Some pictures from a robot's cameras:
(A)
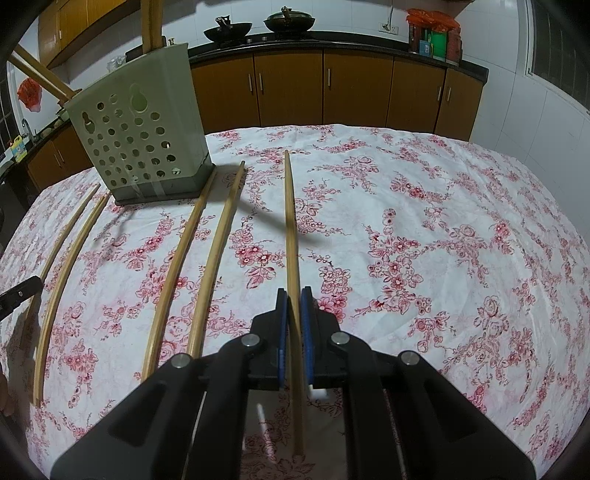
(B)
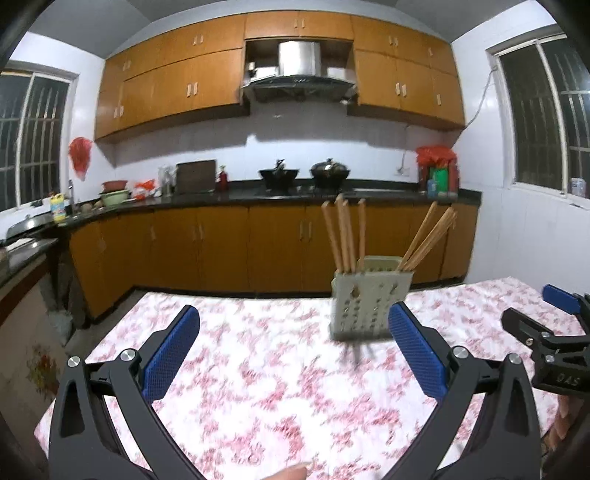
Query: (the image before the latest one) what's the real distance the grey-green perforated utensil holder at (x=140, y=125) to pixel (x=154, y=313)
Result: 15.0 centimetres
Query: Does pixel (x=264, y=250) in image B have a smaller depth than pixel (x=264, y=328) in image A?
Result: no
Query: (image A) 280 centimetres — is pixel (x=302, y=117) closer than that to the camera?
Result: yes
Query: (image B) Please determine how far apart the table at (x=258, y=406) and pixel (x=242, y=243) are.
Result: 136.5 centimetres
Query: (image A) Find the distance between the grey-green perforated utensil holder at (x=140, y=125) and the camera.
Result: 13.9 centimetres
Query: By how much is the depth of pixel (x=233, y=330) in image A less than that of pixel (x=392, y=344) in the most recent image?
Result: 24.3 centimetres
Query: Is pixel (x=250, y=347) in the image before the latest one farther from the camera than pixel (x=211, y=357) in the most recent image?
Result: no
